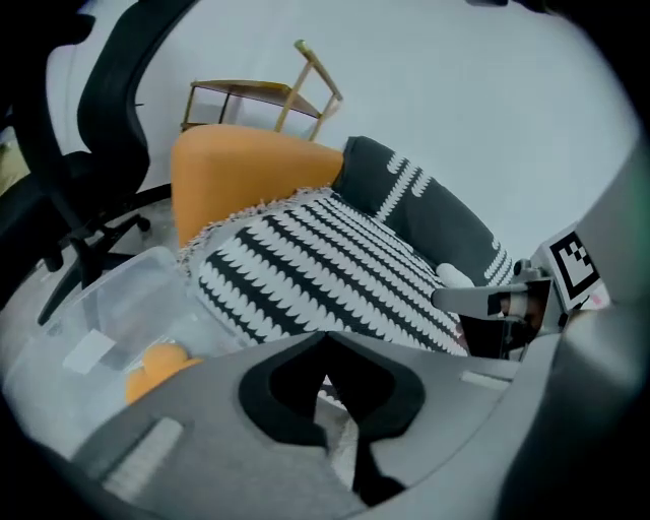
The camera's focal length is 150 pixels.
[INFO] range to the striped pillow at <316, 269>: 26 centimetres
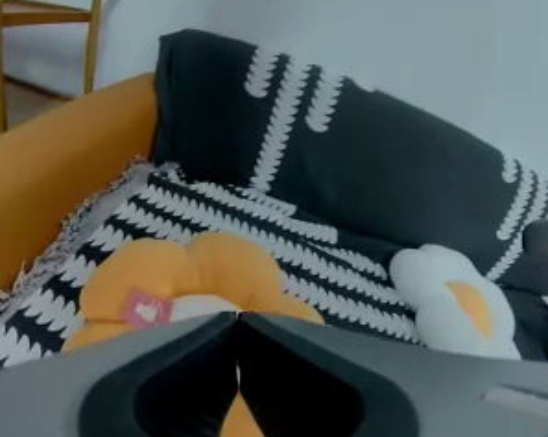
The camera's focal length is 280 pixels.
[INFO] range to the orange flower pillow at <179, 281>: 30 centimetres
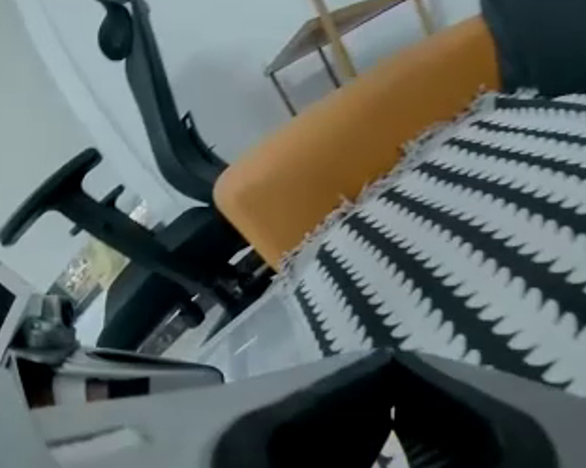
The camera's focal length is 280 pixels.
[INFO] range to the wooden chair at <357, 4>: 44 centimetres
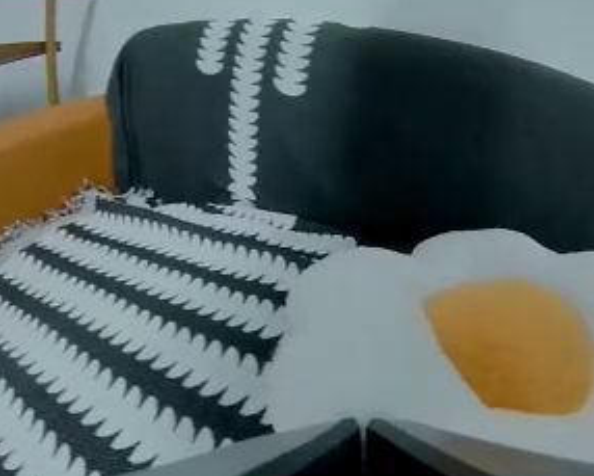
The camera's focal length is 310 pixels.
[INFO] range to the point at <530, 15>: 30 centimetres
